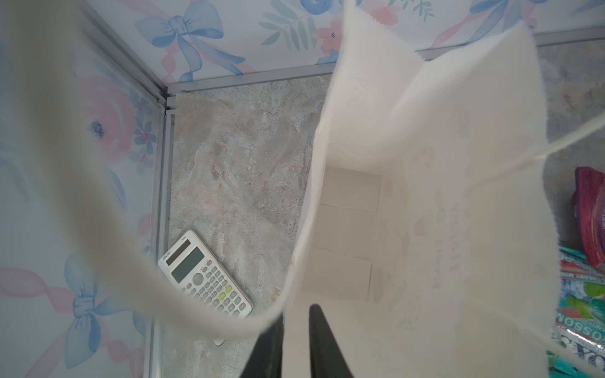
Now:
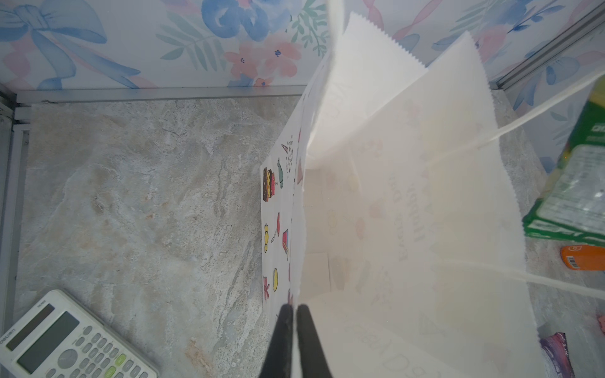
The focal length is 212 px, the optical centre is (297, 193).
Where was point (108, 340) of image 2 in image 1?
[221, 273]
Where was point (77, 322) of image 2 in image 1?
[203, 256]
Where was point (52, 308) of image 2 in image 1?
[189, 242]
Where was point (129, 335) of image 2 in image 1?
[233, 273]
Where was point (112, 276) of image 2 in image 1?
[223, 227]
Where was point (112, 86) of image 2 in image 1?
[225, 74]
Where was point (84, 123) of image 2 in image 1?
[206, 107]
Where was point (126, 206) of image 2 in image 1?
[233, 174]
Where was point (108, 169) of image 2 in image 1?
[222, 143]
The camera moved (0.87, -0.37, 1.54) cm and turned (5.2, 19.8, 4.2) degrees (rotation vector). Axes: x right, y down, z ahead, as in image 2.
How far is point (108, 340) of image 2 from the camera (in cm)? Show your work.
Same point in image 1: (221, 273)
Lens distortion: small, but non-square pixels can throw off triangulation
Estimated depth ≈ 26.3 cm
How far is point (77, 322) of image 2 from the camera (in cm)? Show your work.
Same point in image 1: (203, 256)
Lens distortion: small, but non-square pixels can throw off triangulation
Estimated depth ≈ 26.1 cm
